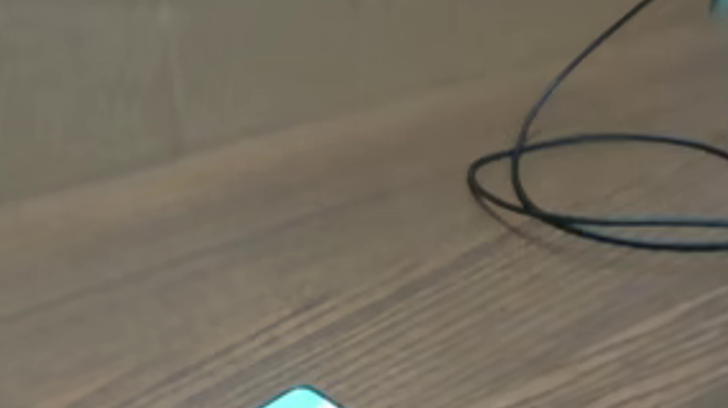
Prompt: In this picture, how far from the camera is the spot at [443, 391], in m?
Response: Approximately 0.391m

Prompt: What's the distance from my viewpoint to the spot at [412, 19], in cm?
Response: Approximately 77.1cm

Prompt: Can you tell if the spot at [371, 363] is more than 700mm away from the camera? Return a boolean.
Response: False

